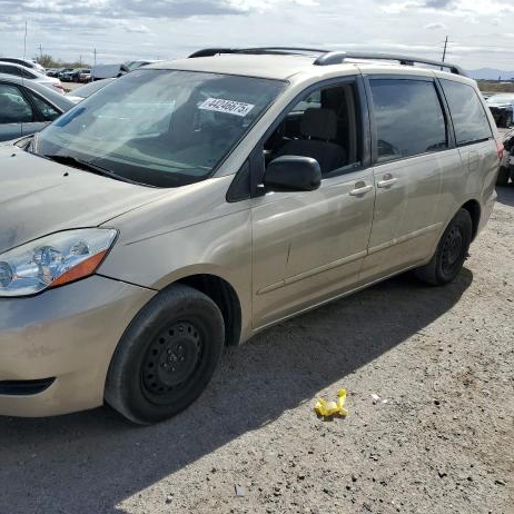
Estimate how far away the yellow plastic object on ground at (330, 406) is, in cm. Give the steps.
Edge pixels: (313, 408), (346, 407)
True span ≈ 17.2 cm
Span in the image = √((346 − 313)² + (408 − 407)²) = 33 px
Focal length ≈ 610 px
Distance from the camera = focal length × true span ÷ span in the image = 610 × 17.2 ÷ 33 = 317.9 cm
